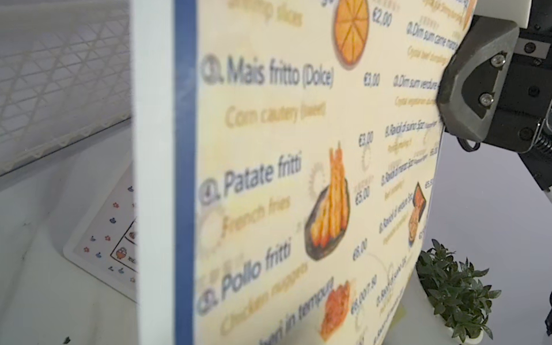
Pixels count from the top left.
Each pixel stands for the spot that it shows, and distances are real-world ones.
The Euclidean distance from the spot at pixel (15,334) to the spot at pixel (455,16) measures 46.6 centimetres.
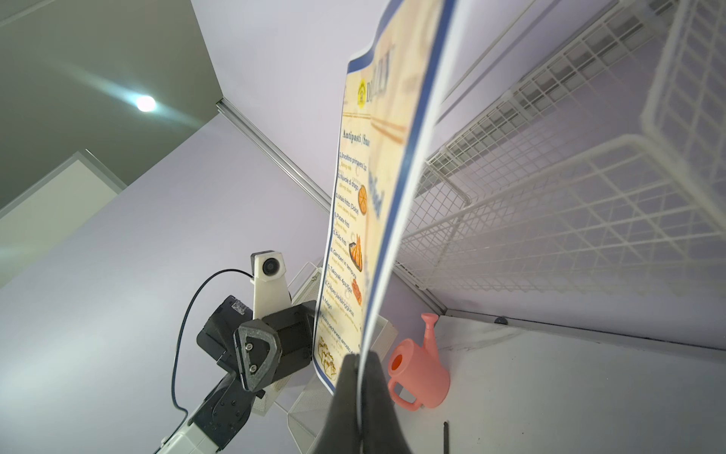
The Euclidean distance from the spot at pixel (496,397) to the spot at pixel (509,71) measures 53.0 centimetres.
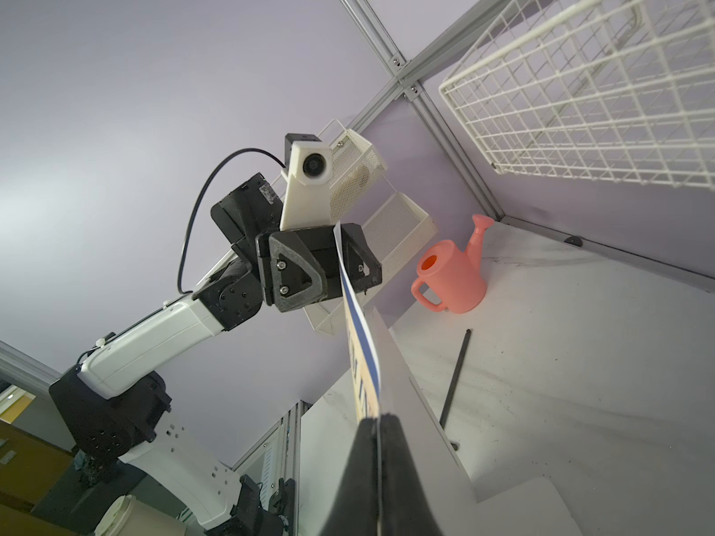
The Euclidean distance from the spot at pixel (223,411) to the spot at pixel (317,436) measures 28.6 centimetres.
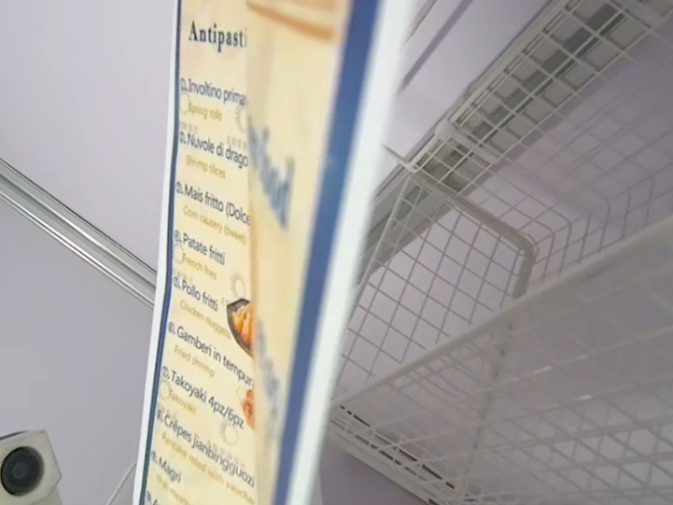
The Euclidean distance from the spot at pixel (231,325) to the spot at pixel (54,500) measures 20.2 centimetres.
